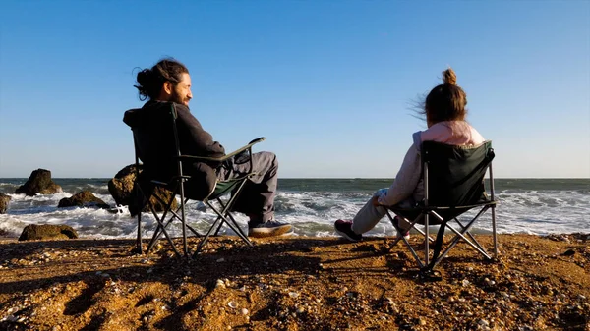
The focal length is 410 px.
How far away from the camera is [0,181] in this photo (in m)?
53.6

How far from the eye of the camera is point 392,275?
2928mm

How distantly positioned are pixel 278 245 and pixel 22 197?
65.7 feet

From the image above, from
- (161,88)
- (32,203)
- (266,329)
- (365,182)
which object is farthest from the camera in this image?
(365,182)

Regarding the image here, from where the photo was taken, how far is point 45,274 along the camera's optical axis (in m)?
3.00

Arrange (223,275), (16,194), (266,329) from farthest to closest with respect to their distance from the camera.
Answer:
(16,194) → (223,275) → (266,329)

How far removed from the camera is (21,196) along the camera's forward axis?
19.7 meters

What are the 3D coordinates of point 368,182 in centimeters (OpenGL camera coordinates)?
(750, -171, -4172)

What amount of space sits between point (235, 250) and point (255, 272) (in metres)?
0.76

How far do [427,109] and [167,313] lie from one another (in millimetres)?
2227

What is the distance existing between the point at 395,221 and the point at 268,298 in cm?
144

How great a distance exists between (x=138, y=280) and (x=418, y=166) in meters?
2.13

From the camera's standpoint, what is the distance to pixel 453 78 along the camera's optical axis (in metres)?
3.01

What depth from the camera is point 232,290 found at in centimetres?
265

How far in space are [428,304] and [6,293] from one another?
2.67 m

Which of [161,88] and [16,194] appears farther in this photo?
[16,194]

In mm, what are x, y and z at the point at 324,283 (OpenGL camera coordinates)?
(198, -804, -2775)

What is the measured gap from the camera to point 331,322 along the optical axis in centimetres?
222

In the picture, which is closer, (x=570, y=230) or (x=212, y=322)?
(x=212, y=322)

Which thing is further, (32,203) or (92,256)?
(32,203)

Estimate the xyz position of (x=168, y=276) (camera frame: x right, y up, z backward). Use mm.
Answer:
(-903, -794, -2912)

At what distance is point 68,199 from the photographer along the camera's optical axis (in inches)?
563

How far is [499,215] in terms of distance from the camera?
1035cm
